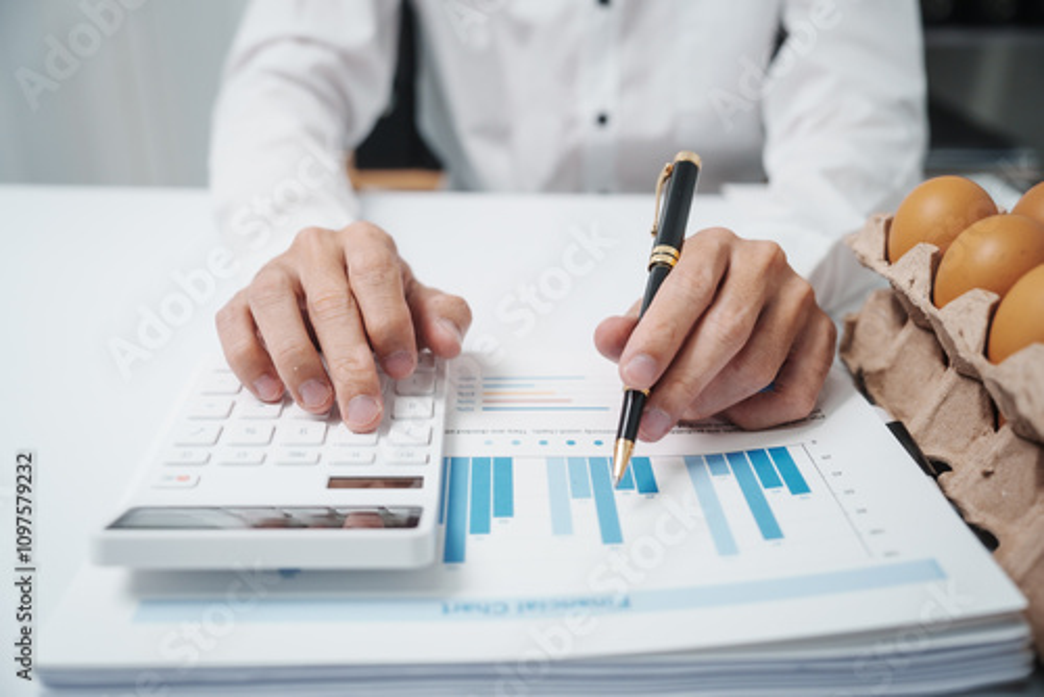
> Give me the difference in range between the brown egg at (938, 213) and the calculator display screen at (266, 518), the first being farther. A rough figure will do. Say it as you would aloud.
Six centimetres
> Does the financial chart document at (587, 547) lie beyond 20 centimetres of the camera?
Yes
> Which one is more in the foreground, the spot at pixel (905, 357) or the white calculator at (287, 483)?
The white calculator at (287, 483)
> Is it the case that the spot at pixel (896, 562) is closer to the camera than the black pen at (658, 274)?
Yes
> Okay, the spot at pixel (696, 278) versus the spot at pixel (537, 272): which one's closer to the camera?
The spot at pixel (696, 278)
